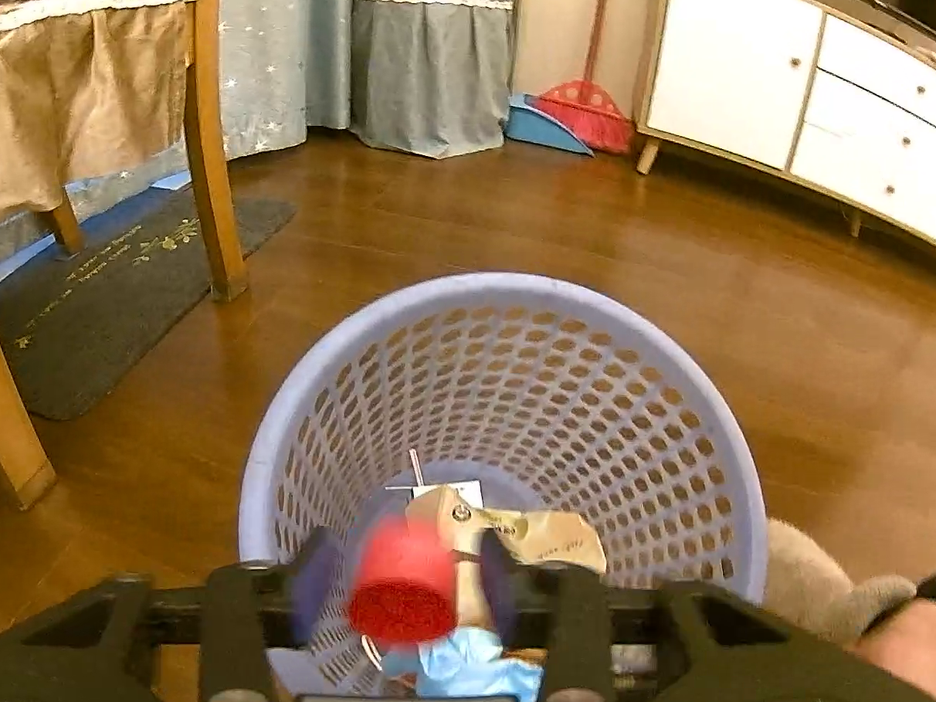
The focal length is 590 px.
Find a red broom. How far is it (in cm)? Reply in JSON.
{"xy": [578, 111], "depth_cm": 135.3}
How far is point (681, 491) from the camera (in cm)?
29.1
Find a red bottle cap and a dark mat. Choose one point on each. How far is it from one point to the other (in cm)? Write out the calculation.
Red bottle cap: pixel (400, 582), depth: about 13.7 cm
Dark mat: pixel (114, 296), depth: about 73.9 cm
Offset in the image plane: about 45.7 cm
Depth offset = 73.9 - 13.7 = 60.2 cm
Distance = sqrt(offset in the image plane^2 + depth offset^2) = sqrt(45.7^2 + 60.2^2) = 75.6 cm
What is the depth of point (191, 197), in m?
1.006
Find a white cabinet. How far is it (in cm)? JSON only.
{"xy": [848, 127], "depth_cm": 97.6}
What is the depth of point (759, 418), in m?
0.634
